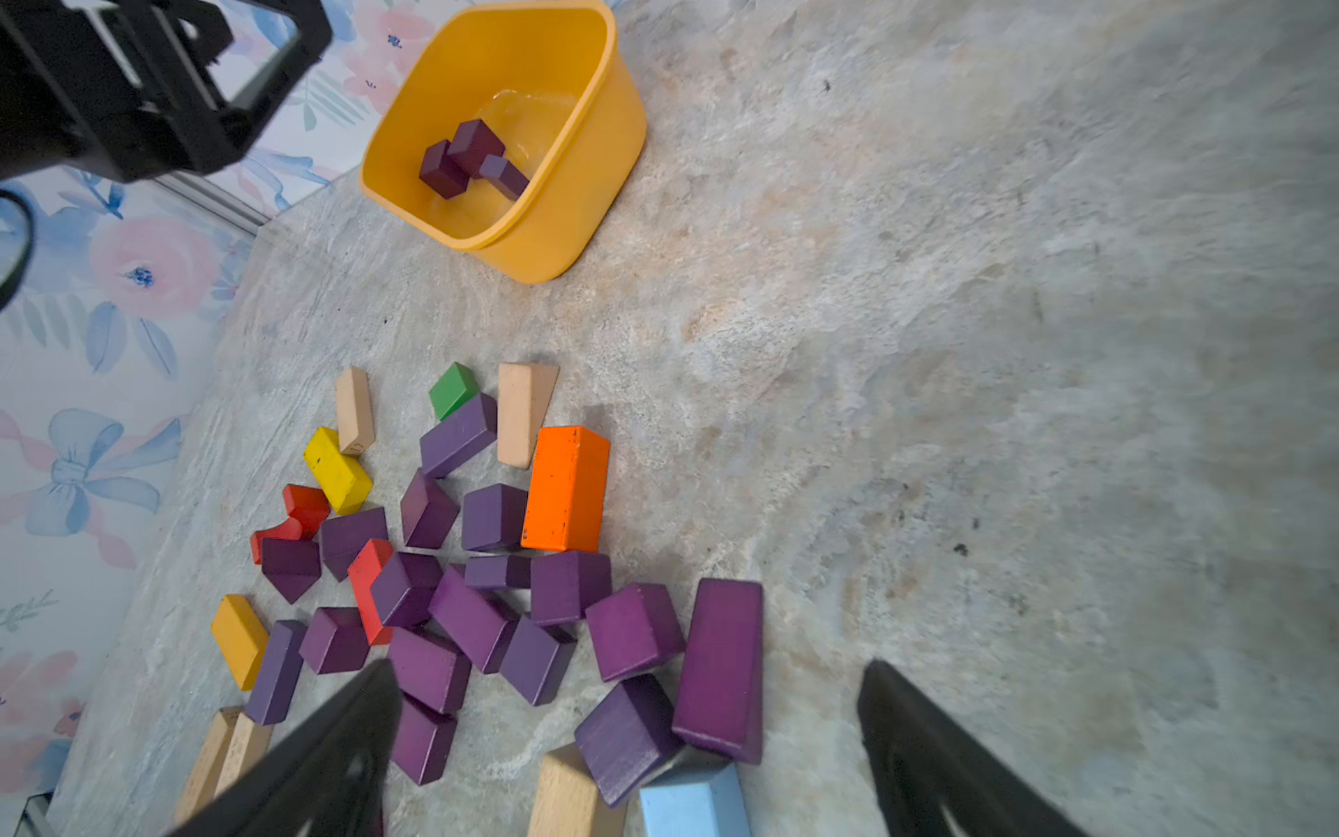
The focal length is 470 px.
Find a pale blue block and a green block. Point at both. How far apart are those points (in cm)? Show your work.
Pale blue block: pixel (692, 803), depth ≈ 18.3 cm
Green block: pixel (451, 388), depth ≈ 34.9 cm
Difference across the image ≈ 22.6 cm
Depth difference = 34.9 - 18.3 = 16.6 cm
Distance = sqrt(difference across the image^2 + depth difference^2) = sqrt(22.6^2 + 16.6^2) = 28.0 cm
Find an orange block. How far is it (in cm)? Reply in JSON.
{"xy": [566, 489], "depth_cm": 25.4}
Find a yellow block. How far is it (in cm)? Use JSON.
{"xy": [336, 472], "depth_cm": 39.7}
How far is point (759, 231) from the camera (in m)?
0.275
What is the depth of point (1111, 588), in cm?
16.4
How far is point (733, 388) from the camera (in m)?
0.255
